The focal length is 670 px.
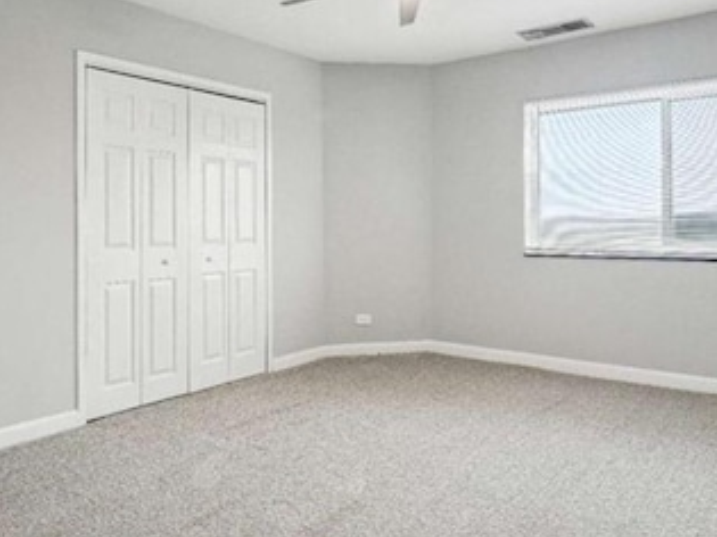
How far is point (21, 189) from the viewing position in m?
3.53

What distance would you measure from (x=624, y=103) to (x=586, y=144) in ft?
1.35

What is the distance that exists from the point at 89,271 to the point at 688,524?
328 cm

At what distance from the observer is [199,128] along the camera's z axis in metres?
4.72

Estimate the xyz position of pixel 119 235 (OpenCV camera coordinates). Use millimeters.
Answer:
(-1563, -217, 4150)

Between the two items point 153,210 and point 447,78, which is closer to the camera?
point 153,210

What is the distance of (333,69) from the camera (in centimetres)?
594

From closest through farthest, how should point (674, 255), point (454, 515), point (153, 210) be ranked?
point (454, 515) < point (153, 210) < point (674, 255)

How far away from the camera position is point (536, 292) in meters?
5.77

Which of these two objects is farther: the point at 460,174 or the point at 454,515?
the point at 460,174

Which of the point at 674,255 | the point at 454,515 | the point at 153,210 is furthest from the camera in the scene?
the point at 674,255

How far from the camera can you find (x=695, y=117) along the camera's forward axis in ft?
16.7

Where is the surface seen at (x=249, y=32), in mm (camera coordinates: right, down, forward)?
(-848, -1808, 4929)

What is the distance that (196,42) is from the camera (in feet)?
15.3

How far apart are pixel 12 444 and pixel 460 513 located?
7.84 ft

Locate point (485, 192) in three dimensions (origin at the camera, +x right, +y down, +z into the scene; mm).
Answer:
(1070, -679, 5966)

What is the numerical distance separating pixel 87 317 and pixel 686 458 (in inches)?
133

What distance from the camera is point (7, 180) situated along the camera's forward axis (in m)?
3.46

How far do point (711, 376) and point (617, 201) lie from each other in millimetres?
1399

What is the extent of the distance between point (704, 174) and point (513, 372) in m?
2.00

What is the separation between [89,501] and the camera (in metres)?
2.83

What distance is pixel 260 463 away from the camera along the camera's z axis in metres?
3.39

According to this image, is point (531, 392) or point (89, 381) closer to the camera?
point (89, 381)
